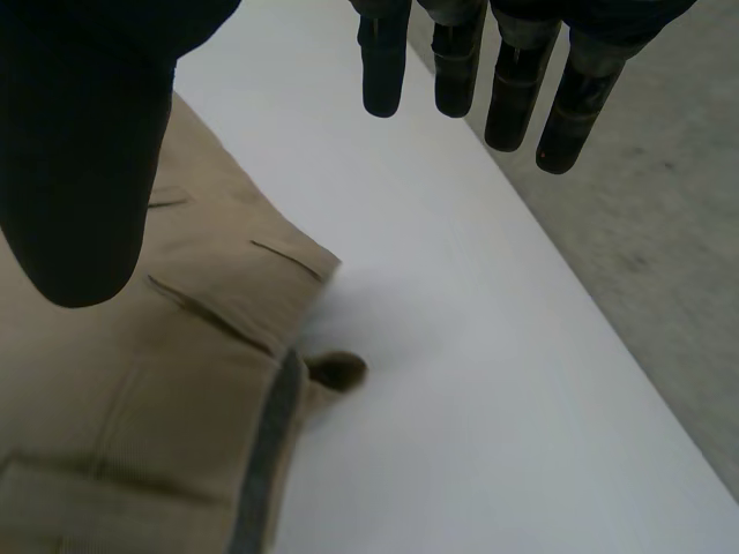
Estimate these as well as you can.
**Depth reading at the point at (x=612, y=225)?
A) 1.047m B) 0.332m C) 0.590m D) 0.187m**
C) 0.590m

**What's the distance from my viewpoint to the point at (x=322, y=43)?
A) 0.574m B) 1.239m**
A) 0.574m

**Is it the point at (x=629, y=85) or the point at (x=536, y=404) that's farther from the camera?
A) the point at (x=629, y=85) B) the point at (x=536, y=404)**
A) the point at (x=629, y=85)

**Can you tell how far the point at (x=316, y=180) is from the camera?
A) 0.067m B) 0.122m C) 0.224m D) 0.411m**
D) 0.411m

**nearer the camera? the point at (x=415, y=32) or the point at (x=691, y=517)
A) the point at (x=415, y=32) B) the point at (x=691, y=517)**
B) the point at (x=691, y=517)

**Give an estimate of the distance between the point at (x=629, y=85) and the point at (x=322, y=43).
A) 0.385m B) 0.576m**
A) 0.385m

